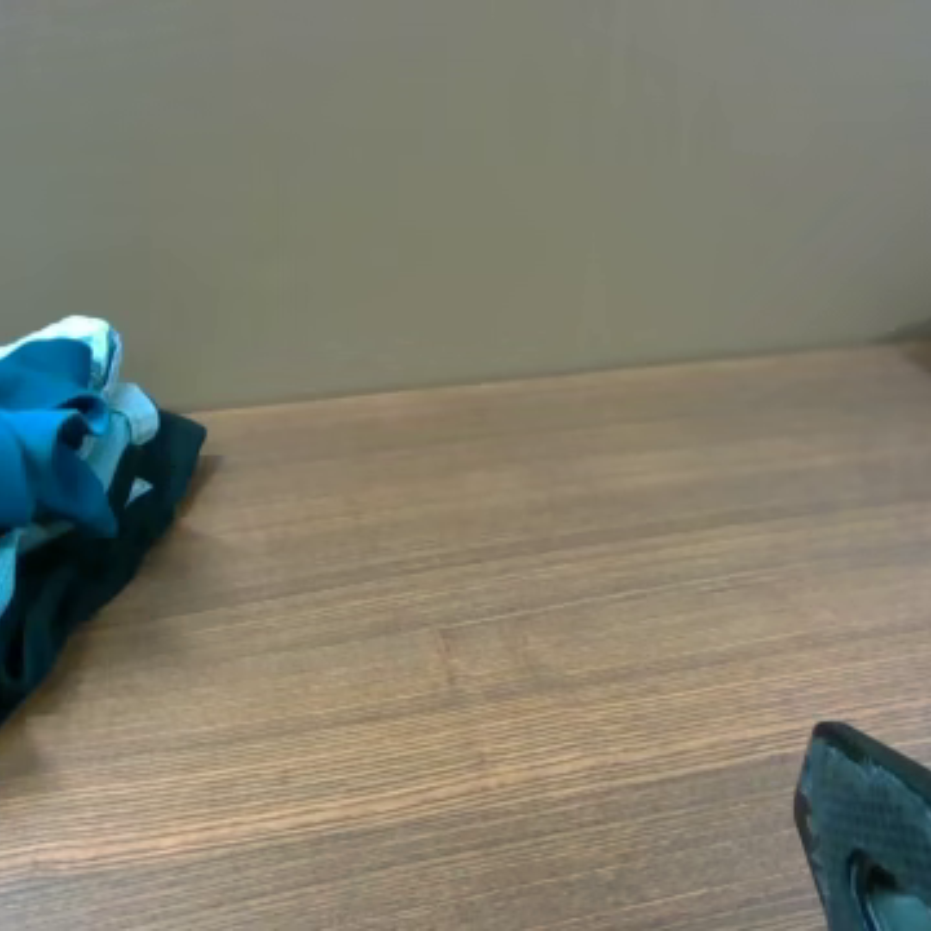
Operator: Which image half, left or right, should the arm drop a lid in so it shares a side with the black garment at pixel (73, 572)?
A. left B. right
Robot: A
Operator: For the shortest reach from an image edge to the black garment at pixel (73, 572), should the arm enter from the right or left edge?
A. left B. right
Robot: A
